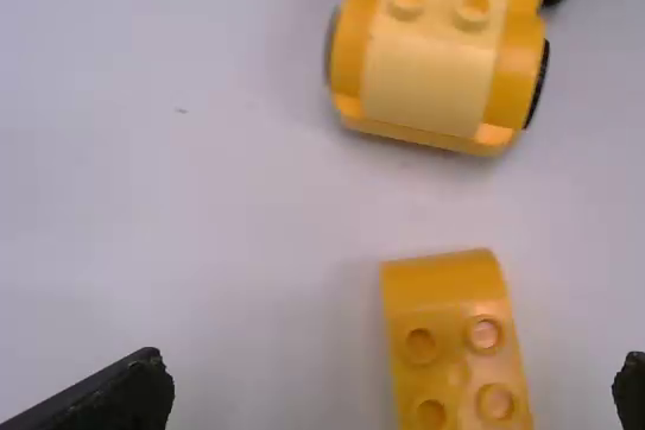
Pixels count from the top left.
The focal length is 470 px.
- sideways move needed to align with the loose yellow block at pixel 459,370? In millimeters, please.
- Right by 16 mm
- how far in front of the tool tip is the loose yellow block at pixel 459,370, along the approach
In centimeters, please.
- Roughly 1.1 cm
